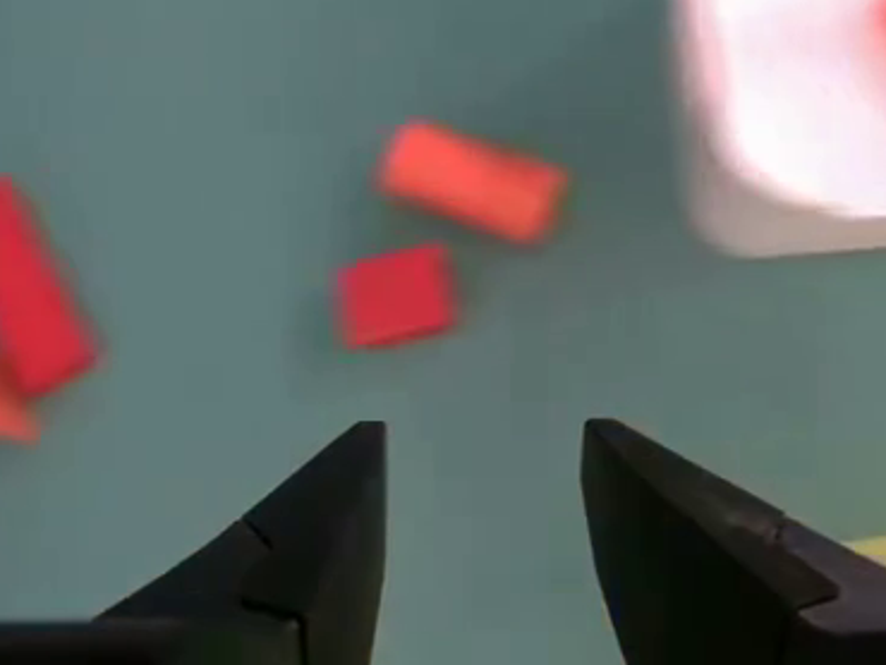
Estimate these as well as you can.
<question>Please check if the small red block @ (393, 285)'s width goes beyond 22 millimetres. (Y/N)</question>
<answer>Y</answer>
